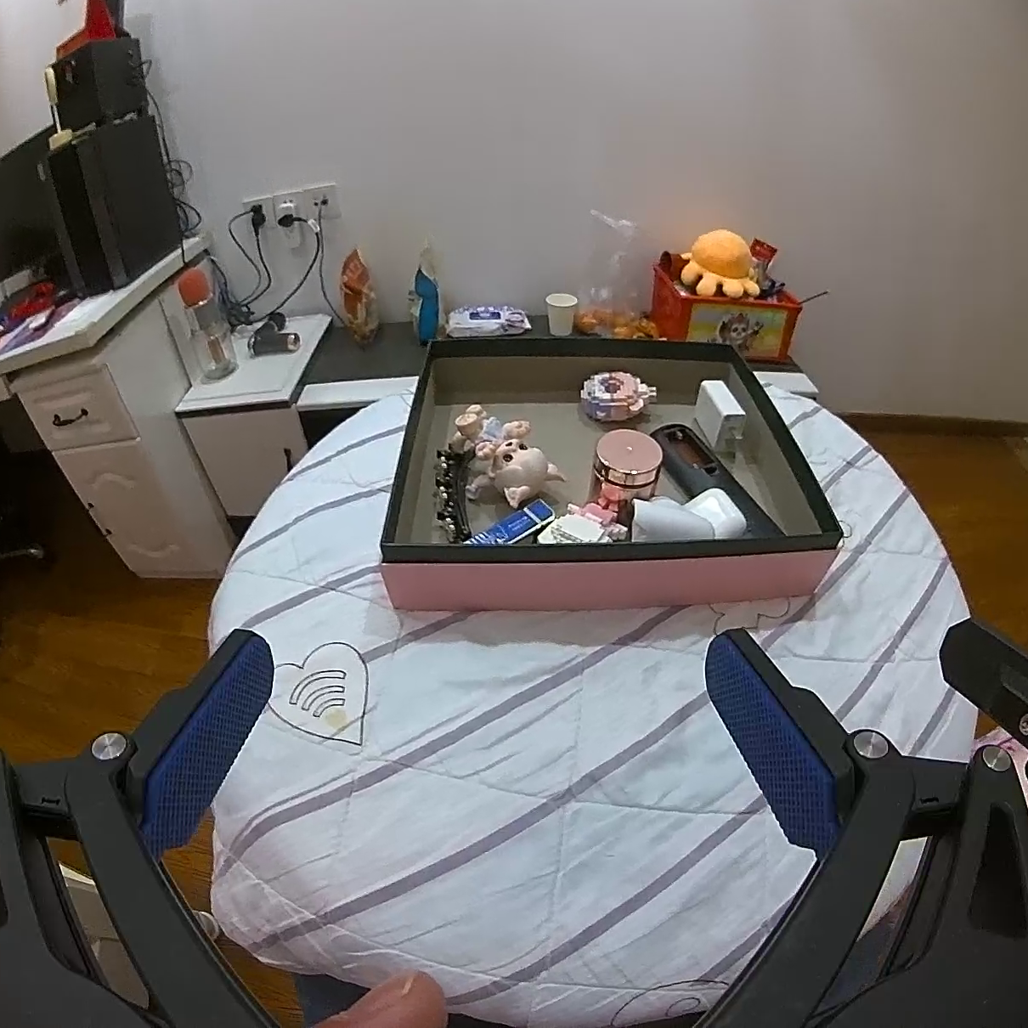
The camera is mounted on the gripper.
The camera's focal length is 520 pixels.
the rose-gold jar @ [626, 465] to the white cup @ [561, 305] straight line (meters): 0.94
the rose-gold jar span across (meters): 0.04
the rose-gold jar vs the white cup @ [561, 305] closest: rose-gold jar
